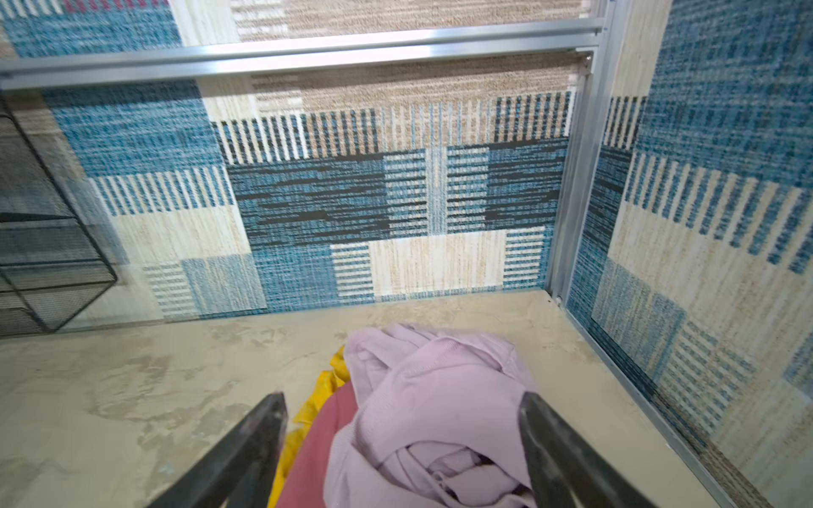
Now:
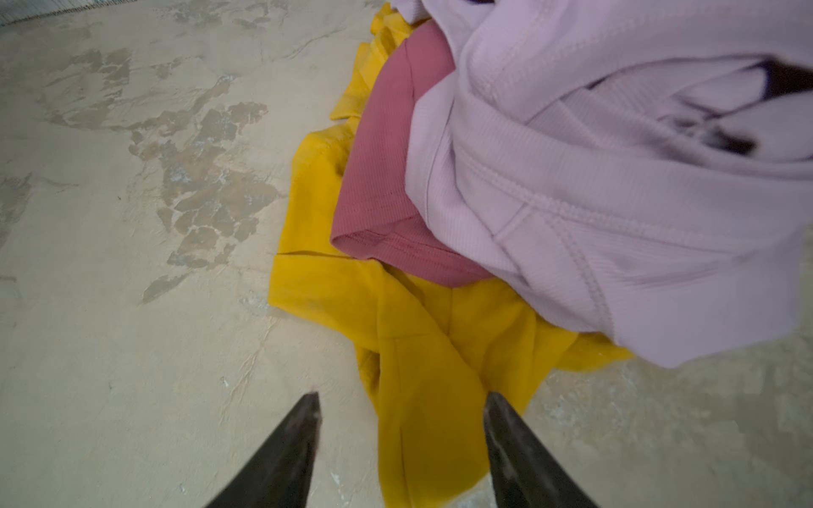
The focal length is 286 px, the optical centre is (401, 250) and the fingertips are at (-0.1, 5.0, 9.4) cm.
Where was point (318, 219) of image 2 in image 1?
out of view
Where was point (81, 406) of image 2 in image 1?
out of view
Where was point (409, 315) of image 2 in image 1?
out of view
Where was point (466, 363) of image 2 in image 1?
out of view
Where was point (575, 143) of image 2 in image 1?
[400, 481]
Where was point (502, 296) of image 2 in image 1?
out of view
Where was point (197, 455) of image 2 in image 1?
out of view
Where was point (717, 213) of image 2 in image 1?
out of view
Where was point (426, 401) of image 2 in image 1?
out of view
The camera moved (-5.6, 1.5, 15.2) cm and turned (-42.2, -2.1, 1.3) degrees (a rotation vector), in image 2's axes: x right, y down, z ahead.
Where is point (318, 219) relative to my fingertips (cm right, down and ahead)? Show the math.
In image 1: out of view, so can't triangulate
Depth by eye: about 19.3 cm
Right of the camera = (x - centre x) * depth / focal length = (318 - 401) * 19.3 / 286 = -5.6 cm
Down from the camera = (y - centre y) * depth / focal length = (219 - 250) * 19.3 / 286 = -2.1 cm
From the fingertips = (right, down, depth) - fingertips = (-5.6, -2.1, 19.3) - (-0.1, 5.0, 9.4) = (-5.5, -7.1, 9.9) cm
Between the fingers? no
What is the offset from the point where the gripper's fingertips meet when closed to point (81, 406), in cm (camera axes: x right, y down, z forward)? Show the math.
In image 1: out of view, so can't triangulate
Depth by eye: about 18.1 cm
Right of the camera: about -20.4 cm
Down from the camera: about 9.3 cm
From the fingertips = (right, down, depth) - fingertips = (-20.4, 9.3, 18.1) - (-0.1, 5.0, 9.4) = (-20.3, 4.3, 8.7) cm
Between the fingers? no
